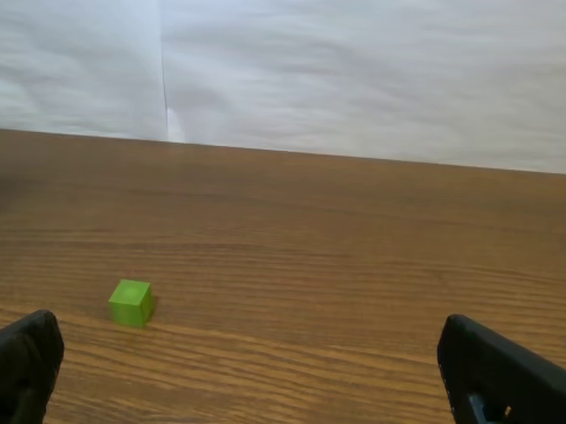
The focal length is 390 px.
Jaw opening for the small green plastic cube at (130, 302) in cm? 3.4 centimetres
So how far away from us is the small green plastic cube at (130, 302) in this picture in cm? 30.3 centimetres
